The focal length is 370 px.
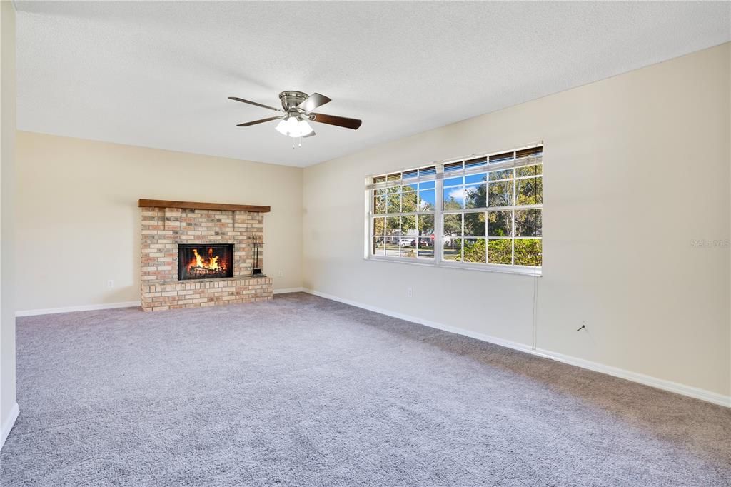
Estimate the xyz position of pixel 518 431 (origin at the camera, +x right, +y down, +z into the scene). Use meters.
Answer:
(0.94, 1.16, 2.28)

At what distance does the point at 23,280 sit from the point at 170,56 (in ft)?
14.6

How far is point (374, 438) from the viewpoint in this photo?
7.16 feet

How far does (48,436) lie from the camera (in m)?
2.14

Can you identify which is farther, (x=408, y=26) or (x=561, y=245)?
(x=561, y=245)

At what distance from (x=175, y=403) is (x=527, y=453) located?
90.7 inches

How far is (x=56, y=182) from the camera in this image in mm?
5391

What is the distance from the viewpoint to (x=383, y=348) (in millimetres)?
3920

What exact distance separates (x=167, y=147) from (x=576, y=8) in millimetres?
5881

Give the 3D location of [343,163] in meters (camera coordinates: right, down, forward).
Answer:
(-0.40, -1.41, 6.55)

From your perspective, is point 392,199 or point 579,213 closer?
point 579,213

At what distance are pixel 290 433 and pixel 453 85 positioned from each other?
315 centimetres

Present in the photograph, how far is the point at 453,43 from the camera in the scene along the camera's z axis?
270 cm

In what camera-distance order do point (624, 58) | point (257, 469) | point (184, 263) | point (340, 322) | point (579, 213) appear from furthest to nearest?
point (184, 263) → point (340, 322) → point (579, 213) → point (624, 58) → point (257, 469)

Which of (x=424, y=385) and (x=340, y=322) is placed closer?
(x=424, y=385)

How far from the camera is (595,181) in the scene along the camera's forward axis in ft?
11.0

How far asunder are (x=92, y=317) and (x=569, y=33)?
248 inches

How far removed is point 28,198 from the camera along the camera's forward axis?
17.1 ft

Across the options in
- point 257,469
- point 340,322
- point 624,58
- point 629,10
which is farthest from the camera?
point 340,322

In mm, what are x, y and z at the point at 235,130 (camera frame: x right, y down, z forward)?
(-1758, -1527, 4992)

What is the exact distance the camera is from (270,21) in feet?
7.96

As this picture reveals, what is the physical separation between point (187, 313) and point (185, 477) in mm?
4109

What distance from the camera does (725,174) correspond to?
2.68m
